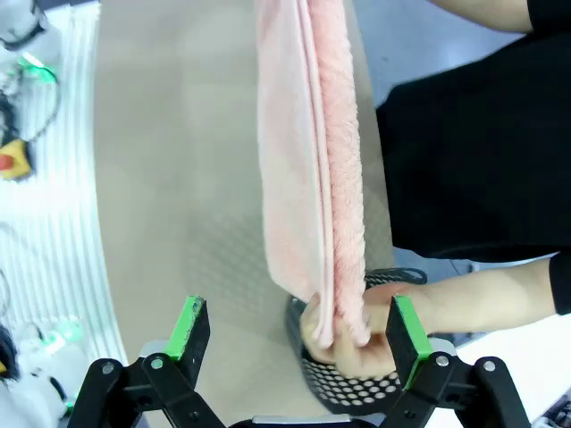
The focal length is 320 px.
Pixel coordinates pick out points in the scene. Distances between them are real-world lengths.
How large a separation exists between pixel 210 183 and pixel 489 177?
491 millimetres

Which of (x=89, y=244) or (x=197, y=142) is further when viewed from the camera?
(x=89, y=244)

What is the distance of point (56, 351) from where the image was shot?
1.836 feet

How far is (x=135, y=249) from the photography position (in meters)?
0.560

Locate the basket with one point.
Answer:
(353, 388)

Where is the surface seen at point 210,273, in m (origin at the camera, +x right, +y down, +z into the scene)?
(-0.142, 0.113, 0.594)

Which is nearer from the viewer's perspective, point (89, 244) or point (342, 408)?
point (342, 408)

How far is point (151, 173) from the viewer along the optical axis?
569mm

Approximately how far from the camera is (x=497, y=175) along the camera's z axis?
1.405ft

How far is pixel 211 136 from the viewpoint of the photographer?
59.7 cm

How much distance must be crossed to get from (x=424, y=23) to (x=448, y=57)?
0.920ft

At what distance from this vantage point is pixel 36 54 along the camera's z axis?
54.9 cm

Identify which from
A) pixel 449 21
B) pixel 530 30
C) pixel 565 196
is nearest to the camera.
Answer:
pixel 565 196

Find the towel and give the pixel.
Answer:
[308, 160]

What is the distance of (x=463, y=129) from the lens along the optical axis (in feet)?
1.576

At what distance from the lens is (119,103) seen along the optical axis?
551mm

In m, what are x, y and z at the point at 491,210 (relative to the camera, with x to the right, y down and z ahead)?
(0.337, -0.007, 0.454)

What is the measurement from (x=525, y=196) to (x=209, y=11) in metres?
0.695

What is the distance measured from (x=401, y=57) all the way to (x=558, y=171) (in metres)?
1.678
